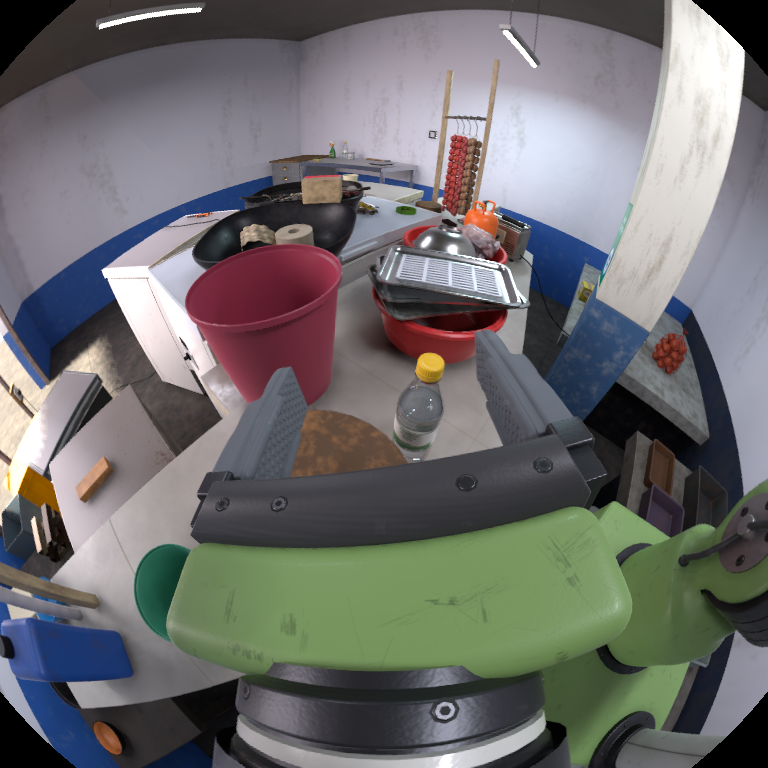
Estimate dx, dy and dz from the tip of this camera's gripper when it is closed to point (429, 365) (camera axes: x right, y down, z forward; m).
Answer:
(0.050, -0.014, 0.174)

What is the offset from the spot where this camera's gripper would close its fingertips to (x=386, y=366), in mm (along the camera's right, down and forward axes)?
(5, -30, 472)

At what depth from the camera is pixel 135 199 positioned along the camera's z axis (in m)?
1.891

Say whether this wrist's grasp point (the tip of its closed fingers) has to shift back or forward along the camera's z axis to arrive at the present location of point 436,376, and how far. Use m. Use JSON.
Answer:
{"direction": "forward", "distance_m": 0.176}

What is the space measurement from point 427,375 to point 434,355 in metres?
0.028

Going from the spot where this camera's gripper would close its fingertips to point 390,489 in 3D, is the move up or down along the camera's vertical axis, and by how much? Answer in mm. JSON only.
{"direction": "down", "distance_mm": 29}

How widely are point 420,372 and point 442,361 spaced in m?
0.028

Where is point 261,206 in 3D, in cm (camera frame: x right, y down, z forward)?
(-37.5, -54.3, 74.1)

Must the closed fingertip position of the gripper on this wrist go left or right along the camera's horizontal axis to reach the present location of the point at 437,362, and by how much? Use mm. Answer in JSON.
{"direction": "right", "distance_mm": 60}

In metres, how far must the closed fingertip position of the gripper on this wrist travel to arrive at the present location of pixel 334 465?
0.183

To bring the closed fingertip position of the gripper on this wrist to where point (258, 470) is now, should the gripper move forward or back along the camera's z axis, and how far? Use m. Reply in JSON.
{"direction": "back", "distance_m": 0.053}

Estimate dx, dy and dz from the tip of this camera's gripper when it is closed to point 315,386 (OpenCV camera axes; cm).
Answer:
(-12.3, 1.1, 36.6)

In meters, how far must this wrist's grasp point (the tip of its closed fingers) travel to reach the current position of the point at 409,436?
0.259

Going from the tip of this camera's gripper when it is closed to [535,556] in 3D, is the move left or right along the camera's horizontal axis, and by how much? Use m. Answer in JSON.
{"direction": "right", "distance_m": 0.025}

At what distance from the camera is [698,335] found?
4.300 feet

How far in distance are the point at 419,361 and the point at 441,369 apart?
0.086 feet

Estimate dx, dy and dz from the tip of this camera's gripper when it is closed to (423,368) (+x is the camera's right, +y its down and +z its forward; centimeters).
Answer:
(4.3, -1.1, 17.1)

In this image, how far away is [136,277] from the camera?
897mm

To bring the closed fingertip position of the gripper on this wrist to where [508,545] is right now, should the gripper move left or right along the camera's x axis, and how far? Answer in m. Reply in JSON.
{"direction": "right", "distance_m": 0.021}

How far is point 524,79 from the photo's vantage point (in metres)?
1.289
